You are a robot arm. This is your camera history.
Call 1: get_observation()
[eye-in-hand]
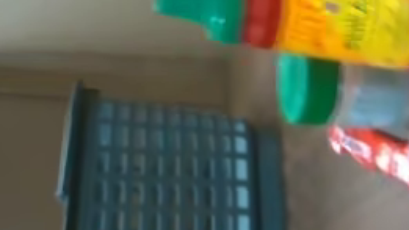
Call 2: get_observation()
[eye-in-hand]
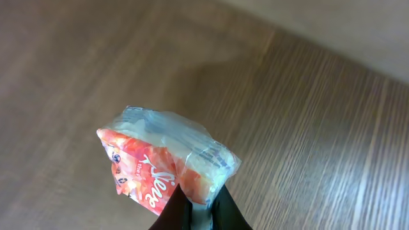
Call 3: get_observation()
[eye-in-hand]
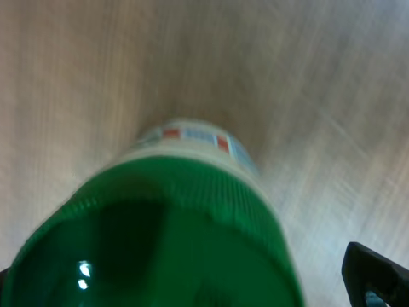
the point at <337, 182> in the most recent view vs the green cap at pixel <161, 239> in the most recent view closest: the green cap at pixel <161, 239> in the most recent view
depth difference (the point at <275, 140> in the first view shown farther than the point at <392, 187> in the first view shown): 0.32 meters
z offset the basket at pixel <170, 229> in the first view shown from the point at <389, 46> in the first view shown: 0.36 meters
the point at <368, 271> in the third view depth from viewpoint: 0.08 meters
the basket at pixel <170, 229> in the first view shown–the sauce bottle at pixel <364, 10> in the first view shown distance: 0.44 meters
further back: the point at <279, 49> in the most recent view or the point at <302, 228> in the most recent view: the point at <302, 228> in the most recent view
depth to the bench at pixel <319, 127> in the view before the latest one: 0.19 meters
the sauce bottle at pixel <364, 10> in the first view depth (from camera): 0.25 meters
